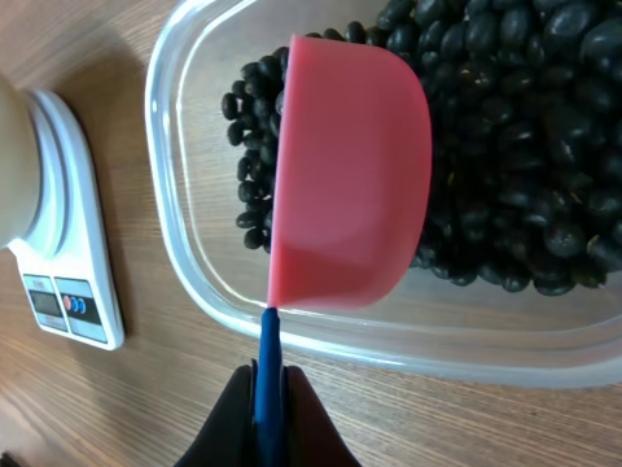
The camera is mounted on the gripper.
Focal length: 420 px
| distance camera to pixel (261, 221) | 17 cm. |
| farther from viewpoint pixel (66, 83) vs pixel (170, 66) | Pixel (66, 83). |
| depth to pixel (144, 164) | 28 cm. |
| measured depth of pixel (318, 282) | 10 cm. |
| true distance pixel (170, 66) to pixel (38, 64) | 29 cm. |
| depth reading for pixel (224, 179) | 24 cm. |
